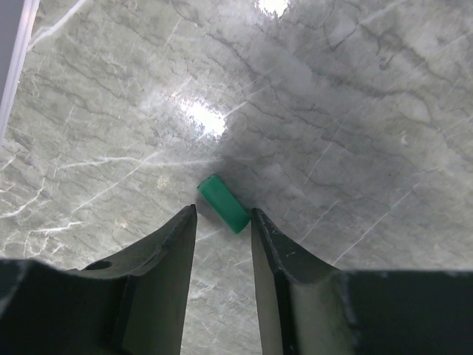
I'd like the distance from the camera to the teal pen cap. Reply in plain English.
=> 14.7 cm from the camera.
